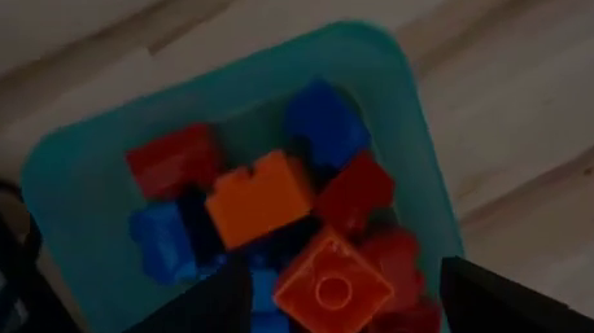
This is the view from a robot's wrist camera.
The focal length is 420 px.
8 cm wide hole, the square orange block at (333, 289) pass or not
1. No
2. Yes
2. Yes
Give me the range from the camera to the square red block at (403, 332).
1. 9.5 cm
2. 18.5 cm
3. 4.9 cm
2. 18.5 cm
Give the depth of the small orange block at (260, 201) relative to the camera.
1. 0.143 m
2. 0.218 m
1. 0.143 m
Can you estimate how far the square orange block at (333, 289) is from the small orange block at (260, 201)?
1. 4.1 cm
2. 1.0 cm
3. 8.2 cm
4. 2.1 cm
1. 4.1 cm
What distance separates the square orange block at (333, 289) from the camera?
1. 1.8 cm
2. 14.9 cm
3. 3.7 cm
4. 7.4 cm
2. 14.9 cm
